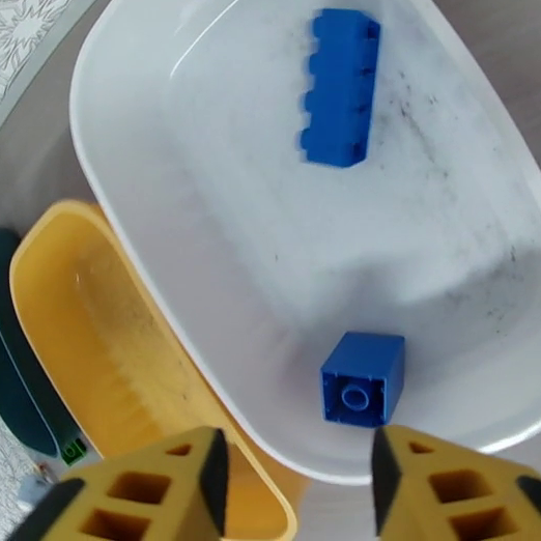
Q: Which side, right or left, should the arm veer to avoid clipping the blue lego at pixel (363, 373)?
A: Left
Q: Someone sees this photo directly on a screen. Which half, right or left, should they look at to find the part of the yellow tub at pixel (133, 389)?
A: Left
